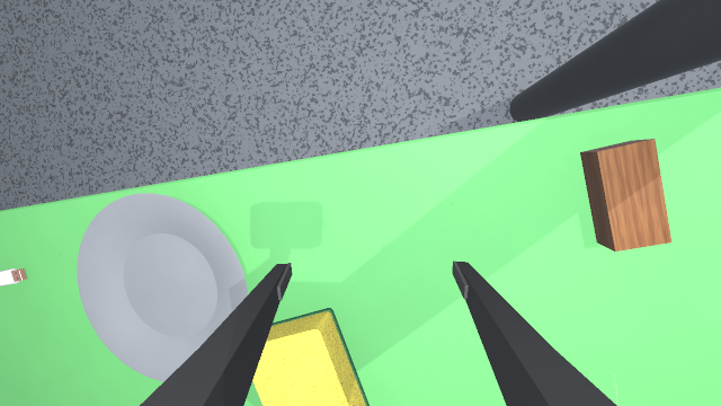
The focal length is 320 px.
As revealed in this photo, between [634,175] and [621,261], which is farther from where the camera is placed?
[621,261]

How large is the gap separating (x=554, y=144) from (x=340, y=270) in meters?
0.189

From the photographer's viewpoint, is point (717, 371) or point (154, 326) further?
point (154, 326)

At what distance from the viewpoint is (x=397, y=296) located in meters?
0.264

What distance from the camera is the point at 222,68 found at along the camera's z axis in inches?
43.08

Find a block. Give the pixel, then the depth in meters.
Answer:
(626, 195), 0.201 meters

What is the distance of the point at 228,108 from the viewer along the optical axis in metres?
1.111

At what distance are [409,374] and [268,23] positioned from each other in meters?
1.119

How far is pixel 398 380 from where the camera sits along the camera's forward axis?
0.902 feet

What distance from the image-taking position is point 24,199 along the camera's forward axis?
1.354 metres

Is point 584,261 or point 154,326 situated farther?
point 154,326

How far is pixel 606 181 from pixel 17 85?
76.02 inches

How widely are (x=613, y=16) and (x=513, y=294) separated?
100.9 centimetres

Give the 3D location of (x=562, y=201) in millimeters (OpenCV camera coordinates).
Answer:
(146, -1, 229)

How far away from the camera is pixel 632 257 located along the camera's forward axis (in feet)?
0.740

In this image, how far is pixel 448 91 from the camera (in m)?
0.962

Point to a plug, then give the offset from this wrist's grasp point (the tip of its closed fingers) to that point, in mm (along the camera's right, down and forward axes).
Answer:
(11, 276), offset (-378, 50, 197)

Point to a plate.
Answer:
(157, 281)

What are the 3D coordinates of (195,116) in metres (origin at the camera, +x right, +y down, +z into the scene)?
(-0.594, -0.310, 1.141)

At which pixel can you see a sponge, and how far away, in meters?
(308, 364), 0.246 meters

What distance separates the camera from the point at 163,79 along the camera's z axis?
1.144 metres
